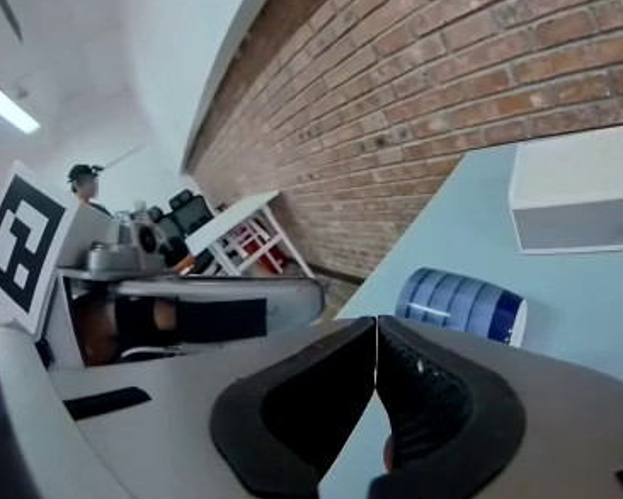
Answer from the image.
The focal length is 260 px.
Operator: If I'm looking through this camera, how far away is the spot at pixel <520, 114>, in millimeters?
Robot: 357 millimeters.
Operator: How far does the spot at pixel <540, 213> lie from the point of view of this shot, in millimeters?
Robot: 182 millimeters.
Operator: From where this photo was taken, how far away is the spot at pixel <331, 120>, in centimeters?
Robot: 80.2 centimeters.
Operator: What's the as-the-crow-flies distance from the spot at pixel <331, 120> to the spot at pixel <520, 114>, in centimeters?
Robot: 59.9 centimeters.
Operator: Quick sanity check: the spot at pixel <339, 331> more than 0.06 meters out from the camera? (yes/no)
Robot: Yes.
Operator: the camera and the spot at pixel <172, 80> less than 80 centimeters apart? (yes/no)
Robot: No.
